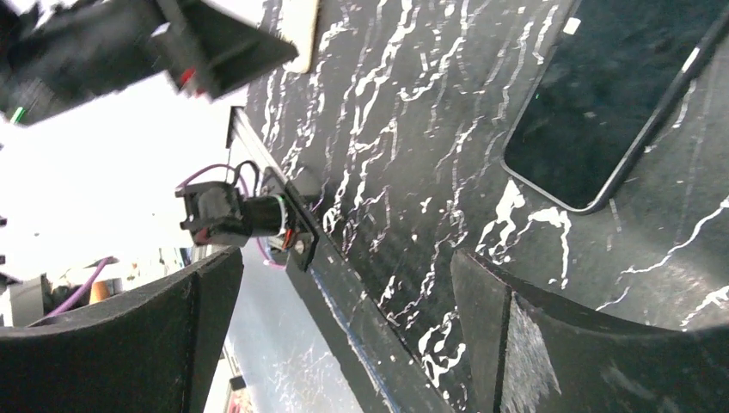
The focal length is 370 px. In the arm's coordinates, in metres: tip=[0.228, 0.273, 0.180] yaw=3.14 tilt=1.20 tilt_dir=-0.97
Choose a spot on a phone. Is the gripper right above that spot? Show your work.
Phone: at (634, 47)
Where the gripper would land: (556, 236)
Offset right in the image ≈ 0.051 m
Offset up in the image ≈ 0.102 m
Image right, in the arm's axes = (cos(yaw), sin(yaw)) = (cos(3.14), sin(3.14)) = (-1.000, 0.002)
Image up, in the arm's axes = (-sin(yaw), cos(yaw)) = (-0.002, -1.000)
Move = offset right * image right + offset up * image up = 0.051 * (-1.000, 0.002) + 0.102 * (-0.002, -1.000) = (-0.051, -0.102) m
Target = tip + move = (0.228, 0.273) + (-0.051, -0.102) = (0.177, 0.171) m
Distance to move = sqrt((-0.051)^2 + (-0.102)^2) = 0.114 m
Lined up (within 0.02 m)? 0.114 >= 0.02, so no
